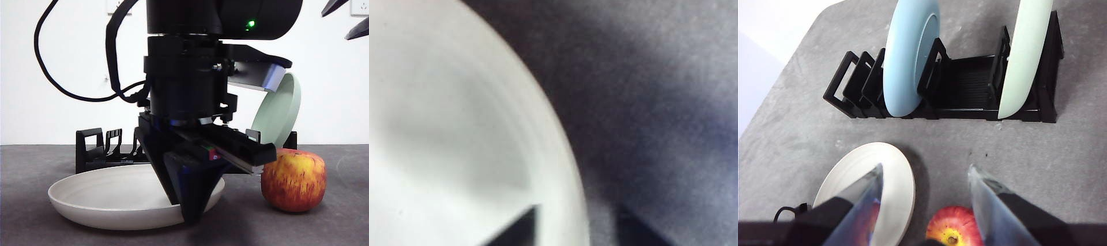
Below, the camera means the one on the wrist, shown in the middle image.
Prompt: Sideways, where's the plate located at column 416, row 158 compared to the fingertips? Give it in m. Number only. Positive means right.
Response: -0.060

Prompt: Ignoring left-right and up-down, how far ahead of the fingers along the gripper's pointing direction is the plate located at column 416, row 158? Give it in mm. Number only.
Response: 14

